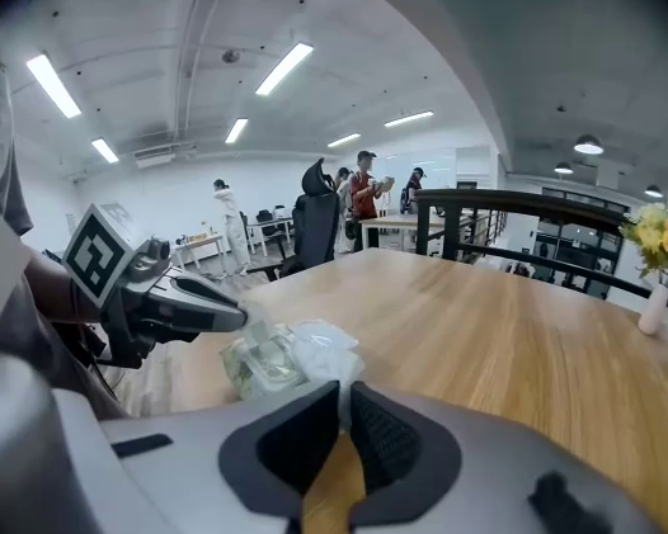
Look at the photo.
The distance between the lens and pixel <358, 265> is 67.5 centimeters.
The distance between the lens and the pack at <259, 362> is 18.3 centimeters.
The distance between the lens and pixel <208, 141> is 433.6 centimeters.
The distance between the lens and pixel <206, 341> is 33.5 centimeters.
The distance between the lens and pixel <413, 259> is 68.8 centimeters.
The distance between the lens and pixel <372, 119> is 473.6 centimeters.
